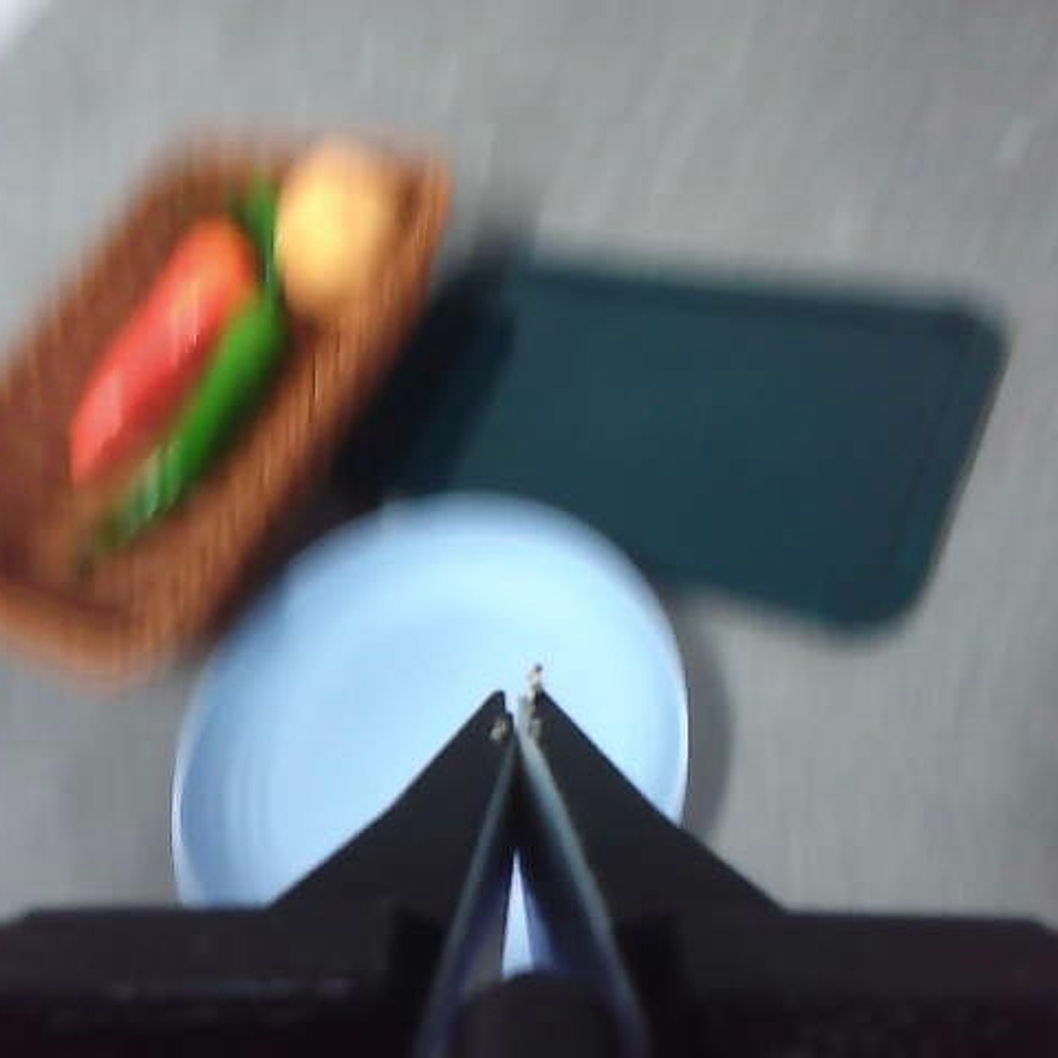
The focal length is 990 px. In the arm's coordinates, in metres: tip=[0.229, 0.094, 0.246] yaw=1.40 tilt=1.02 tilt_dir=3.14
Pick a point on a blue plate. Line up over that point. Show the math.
Blue plate: at (389, 660)
Spot straight below the gripper: (712, 1053)
Offset right in the picture ≈ -0.118 m
Offset up in the picture ≈ 0.150 m
Picture right, in the arm's axes = (cos(yaw), sin(yaw)) = (cos(1.40), sin(1.40)) = (0.170, 0.985)
Picture up, in the arm's axes = (-sin(yaw), cos(yaw)) = (-0.985, 0.170)
Move = offset right × picture right + offset up × picture up = -0.118 × (0.170, 0.985) + 0.150 × (-0.985, 0.170) = (-0.168, -0.091) m
Target = tip + move = (0.229, 0.094) + (-0.168, -0.091) = (0.061, 0.003) m
Distance to move = √((-0.168)² + (-0.091)²) = 0.191 m
Already lined up (within 0.02 m)? 0.191 ≥ 0.02, so no
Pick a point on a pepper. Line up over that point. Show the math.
Pepper: at (201, 419)
Spot straight below the gripper: (712, 1053)
Offset right in the picture ≈ -0.213 m
Offset up in the picture ≈ 0.275 m
Picture right, in the arm's axes = (cos(yaw), sin(yaw)) = (cos(1.40), sin(1.40)) = (0.170, 0.985)
Picture up, in the arm's axes = (-sin(yaw), cos(yaw)) = (-0.985, 0.170)
Move = offset right × picture right + offset up × picture up = -0.213 × (0.170, 0.985) + 0.275 × (-0.985, 0.170) = (-0.307, -0.163) m
Target = tip + move = (0.229, 0.094) + (-0.307, -0.163) = (-0.078, -0.069) m
Distance to move = √((-0.307)² + (-0.163)²) = 0.348 m
Already lined up (within 0.02 m)? 0.348 ≥ 0.02, so no
